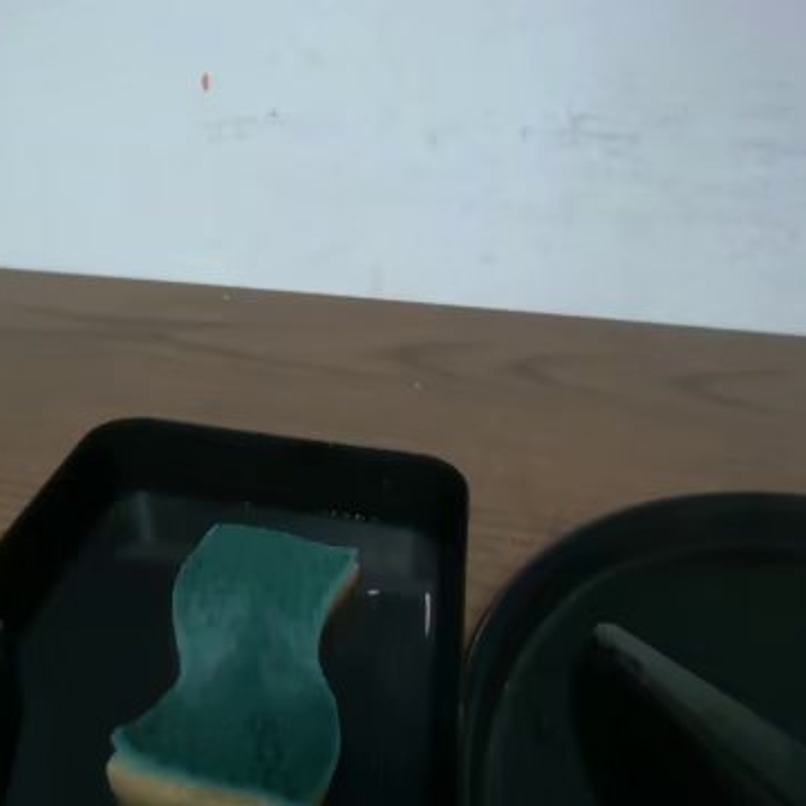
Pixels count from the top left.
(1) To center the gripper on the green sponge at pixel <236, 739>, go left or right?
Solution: left
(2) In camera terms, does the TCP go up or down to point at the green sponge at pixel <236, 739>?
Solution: down
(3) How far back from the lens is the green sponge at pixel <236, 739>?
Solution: roughly 0.233 m
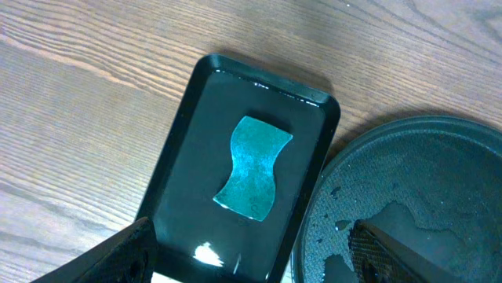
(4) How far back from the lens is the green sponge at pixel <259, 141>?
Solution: roughly 0.316 m
